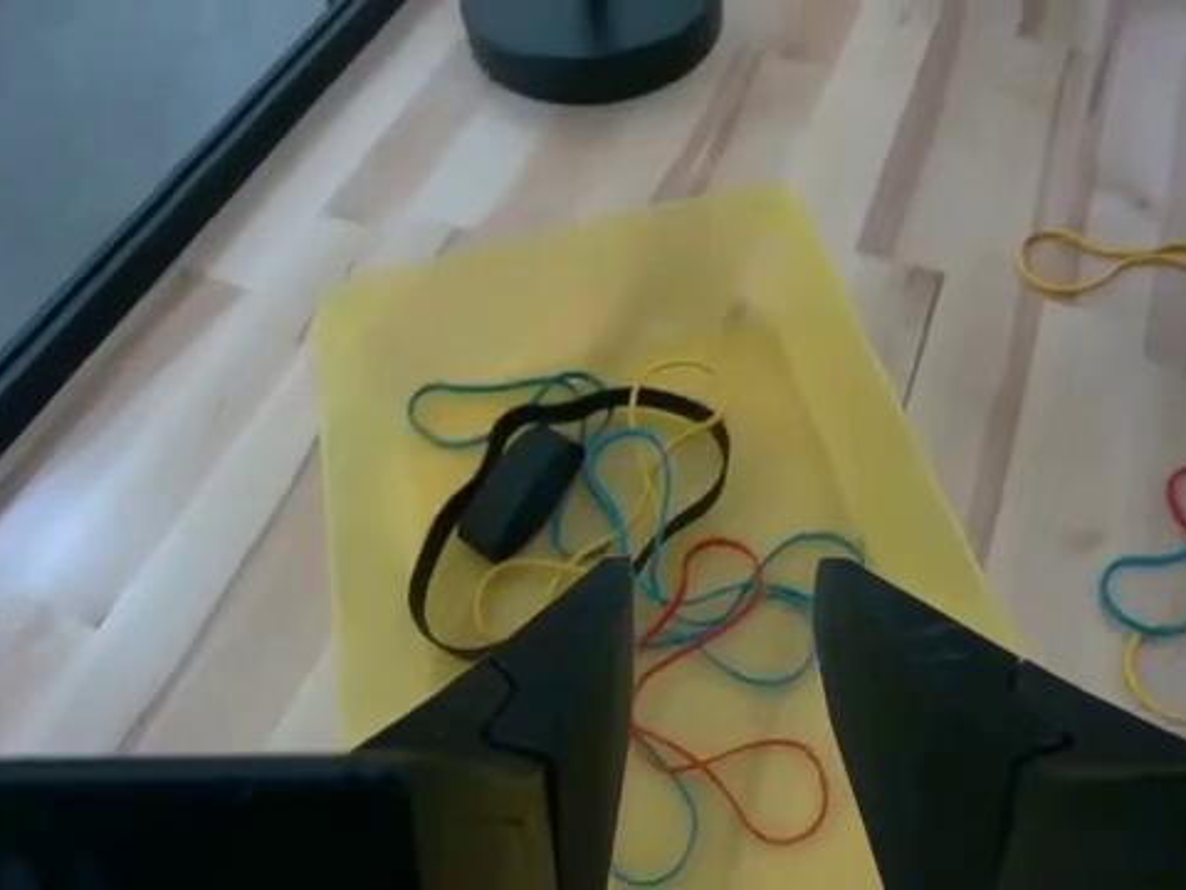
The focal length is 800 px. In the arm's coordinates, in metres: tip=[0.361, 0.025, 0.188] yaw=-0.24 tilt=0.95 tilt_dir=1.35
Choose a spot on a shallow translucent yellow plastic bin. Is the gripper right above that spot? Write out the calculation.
Shallow translucent yellow plastic bin: at (693, 280)
Going straight down, the gripper lands at: (697, 824)
Offset right in the picture ≈ 0.002 m
Offset up in the picture ≈ 0.209 m
Picture right, in the arm's axes = (cos(yaw), sin(yaw)) = (cos(-0.24), sin(-0.24)) = (0.971, -0.238)
Picture up, in the arm's axes = (-sin(yaw), cos(yaw)) = (0.238, 0.971)
Move = offset right × picture right + offset up × picture up = 0.002 × (0.971, -0.238) + 0.209 × (0.238, 0.971) = (0.052, 0.202) m
Target = tip + move = (0.361, 0.025) + (0.052, 0.202) = (0.413, 0.227) m
Length of the move = √(0.052² + 0.202²) = 0.209 m
Lined up (within 0.02 m)? 0.209 ≥ 0.02, so no
